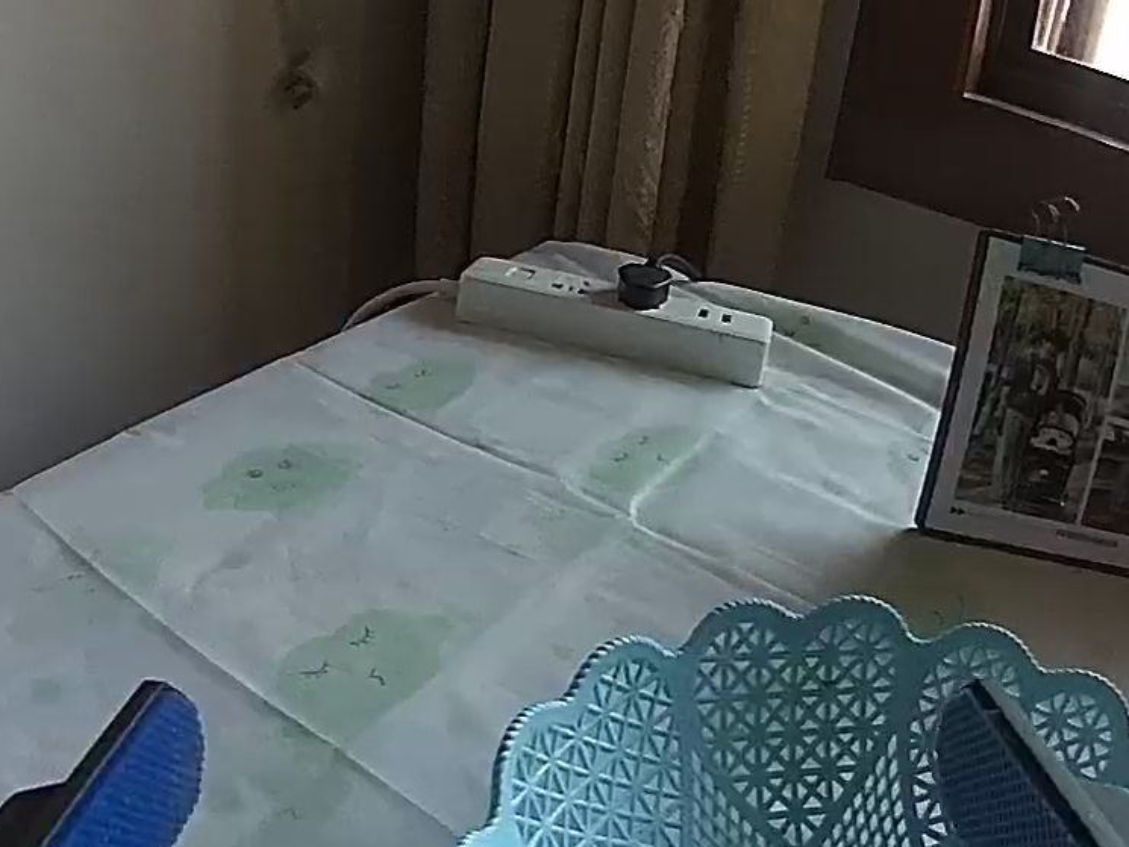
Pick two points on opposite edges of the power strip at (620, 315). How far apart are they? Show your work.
Physical span ~ 18.6 cm
Edges: (460, 280), (768, 349)
Span in pixels = sqrt((768 - 460)**2 + (349 - 280)**2) = 316 px
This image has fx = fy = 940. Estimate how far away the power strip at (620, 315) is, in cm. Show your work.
Depth = focal length * physical span / span in pixels = 940 * 18.6 / 316 = 55.3 cm
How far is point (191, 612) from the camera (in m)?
0.308
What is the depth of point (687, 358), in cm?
53.3
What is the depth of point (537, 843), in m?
0.207
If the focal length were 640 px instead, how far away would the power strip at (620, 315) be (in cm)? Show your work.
Depth = focal length * physical span / span in pixels = 640 * 18.6 / 316 = 37.7 cm
